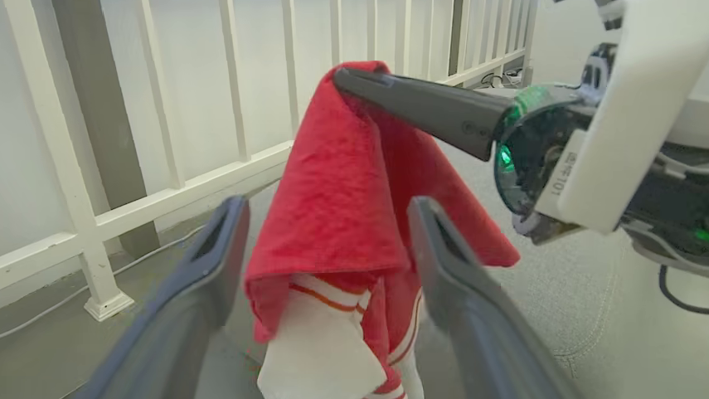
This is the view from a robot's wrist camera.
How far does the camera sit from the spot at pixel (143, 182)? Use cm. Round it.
95 cm

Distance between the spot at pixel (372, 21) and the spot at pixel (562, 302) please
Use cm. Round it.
114 cm

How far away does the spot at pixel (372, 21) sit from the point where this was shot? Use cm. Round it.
134 cm

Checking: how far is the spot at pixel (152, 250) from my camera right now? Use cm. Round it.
99 cm

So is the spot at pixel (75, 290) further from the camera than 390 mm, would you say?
yes

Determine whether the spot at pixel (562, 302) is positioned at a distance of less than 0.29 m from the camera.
no

